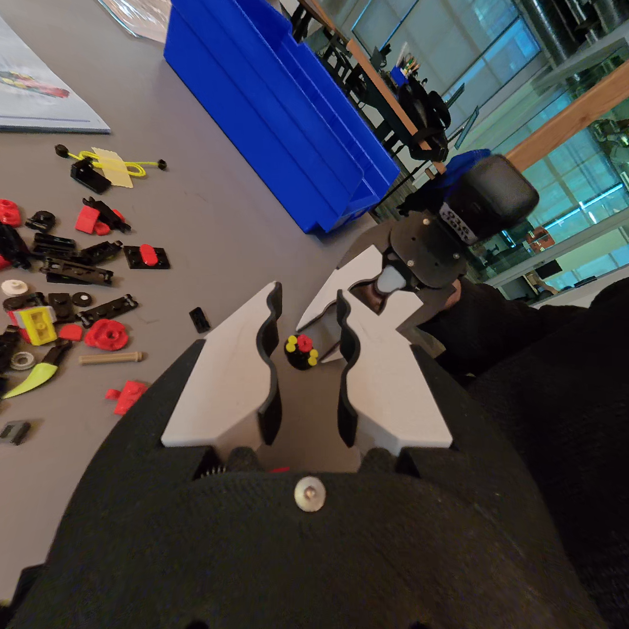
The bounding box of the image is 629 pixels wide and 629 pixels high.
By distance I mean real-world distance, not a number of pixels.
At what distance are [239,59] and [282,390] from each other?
1.087ft

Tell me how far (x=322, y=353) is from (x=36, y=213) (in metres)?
0.214

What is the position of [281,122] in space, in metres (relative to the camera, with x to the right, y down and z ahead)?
(-0.035, -0.205, 0.282)

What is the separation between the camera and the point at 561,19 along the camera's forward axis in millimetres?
3657

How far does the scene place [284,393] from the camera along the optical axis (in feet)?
0.658

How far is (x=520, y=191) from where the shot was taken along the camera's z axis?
0.154 metres

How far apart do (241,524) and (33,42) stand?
353 millimetres

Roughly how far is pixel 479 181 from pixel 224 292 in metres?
0.188

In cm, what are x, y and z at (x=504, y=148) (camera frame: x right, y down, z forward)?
(320.9, -280.0, 445.3)

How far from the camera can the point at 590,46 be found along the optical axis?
3.428 m

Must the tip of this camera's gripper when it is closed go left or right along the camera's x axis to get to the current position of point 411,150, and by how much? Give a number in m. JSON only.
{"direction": "right", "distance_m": 0.507}

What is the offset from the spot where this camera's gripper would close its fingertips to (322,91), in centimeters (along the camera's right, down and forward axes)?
(1.2, -34.3, 27.1)

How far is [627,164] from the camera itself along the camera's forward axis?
3985 millimetres

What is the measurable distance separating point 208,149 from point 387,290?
0.243 meters

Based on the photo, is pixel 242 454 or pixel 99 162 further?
pixel 99 162

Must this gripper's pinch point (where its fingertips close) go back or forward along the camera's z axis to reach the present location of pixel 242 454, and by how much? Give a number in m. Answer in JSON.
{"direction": "back", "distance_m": 0.093}

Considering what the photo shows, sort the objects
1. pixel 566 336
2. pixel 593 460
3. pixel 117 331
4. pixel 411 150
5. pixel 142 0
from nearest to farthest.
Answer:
pixel 117 331
pixel 593 460
pixel 566 336
pixel 142 0
pixel 411 150

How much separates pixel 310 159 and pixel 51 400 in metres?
0.288

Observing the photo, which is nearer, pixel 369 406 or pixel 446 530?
pixel 446 530

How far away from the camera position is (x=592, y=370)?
221mm

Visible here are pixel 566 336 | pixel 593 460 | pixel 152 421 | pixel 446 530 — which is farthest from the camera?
pixel 566 336

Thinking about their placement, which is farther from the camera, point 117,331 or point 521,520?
point 117,331

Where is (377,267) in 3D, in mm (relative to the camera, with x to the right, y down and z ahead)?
(56, -42, 235)

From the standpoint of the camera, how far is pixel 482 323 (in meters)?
0.360

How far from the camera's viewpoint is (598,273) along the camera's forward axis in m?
3.896

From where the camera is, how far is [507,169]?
0.155 metres

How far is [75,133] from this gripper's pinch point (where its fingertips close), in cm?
21.0
